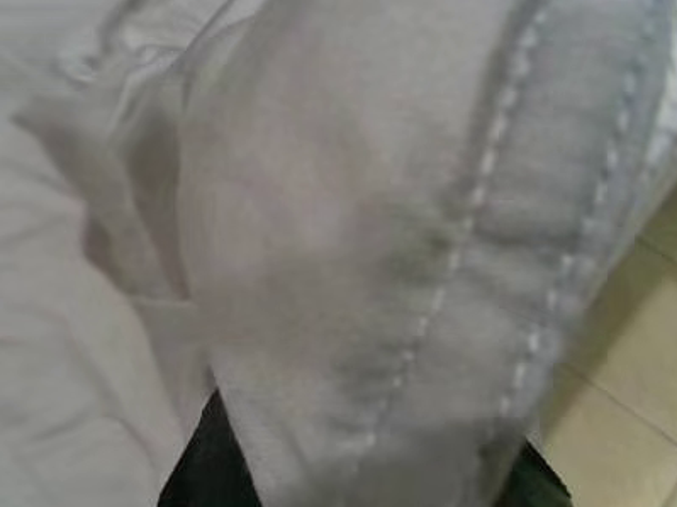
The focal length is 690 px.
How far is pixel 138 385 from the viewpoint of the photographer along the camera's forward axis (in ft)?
0.75

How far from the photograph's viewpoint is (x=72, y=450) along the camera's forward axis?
217 millimetres

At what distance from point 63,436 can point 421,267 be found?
0.20m

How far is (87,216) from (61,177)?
2.2 cm

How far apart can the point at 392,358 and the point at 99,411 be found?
18.9cm

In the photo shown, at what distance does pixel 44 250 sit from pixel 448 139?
22.3 cm

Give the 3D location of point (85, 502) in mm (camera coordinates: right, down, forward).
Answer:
(-80, 80, 210)

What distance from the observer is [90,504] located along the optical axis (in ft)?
0.69

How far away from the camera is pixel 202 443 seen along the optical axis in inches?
2.62

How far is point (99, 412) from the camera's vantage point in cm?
22.3

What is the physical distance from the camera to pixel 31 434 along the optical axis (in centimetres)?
21.8

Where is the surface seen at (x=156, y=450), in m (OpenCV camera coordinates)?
(-0.060, 0.065, 0.220)

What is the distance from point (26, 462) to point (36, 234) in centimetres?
8.5

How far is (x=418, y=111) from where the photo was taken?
0.06 m

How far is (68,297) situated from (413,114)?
21.1 cm

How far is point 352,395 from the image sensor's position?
61 millimetres

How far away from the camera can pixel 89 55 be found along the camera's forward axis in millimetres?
288

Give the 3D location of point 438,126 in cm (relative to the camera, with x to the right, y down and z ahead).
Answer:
(0.9, -1.1, 6.2)
